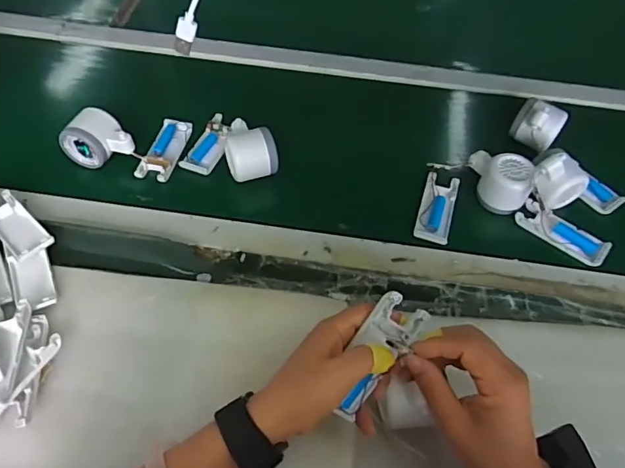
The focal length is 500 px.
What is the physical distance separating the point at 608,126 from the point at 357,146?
19.55 inches

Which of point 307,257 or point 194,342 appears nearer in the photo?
point 194,342

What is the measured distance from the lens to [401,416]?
408mm

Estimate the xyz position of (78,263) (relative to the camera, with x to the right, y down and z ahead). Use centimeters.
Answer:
(-25.6, 3.2, 53.9)

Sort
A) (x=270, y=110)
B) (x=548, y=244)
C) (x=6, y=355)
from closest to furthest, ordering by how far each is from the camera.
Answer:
1. (x=6, y=355)
2. (x=548, y=244)
3. (x=270, y=110)

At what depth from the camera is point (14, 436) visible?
42.5 cm

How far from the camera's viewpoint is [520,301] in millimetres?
540

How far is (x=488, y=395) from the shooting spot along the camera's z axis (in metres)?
0.345

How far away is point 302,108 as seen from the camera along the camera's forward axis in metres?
1.160

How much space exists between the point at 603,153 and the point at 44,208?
1.040 metres

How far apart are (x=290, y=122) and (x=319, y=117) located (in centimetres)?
8.3

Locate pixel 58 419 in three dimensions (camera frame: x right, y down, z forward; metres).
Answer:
(-0.227, 0.166, 0.440)

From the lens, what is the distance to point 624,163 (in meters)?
1.040

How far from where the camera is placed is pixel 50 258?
20.89 inches

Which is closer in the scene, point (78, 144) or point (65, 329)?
point (65, 329)

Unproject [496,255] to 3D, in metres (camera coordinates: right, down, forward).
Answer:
(0.212, 0.024, 0.578)

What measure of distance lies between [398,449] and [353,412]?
9.1cm

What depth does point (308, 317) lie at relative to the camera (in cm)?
52.1

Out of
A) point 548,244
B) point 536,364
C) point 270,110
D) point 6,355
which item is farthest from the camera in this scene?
point 270,110

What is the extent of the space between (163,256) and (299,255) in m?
0.150

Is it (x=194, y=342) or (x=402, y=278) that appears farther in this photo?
(x=402, y=278)

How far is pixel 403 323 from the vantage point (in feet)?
1.314

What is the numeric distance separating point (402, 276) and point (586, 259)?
0.728 ft
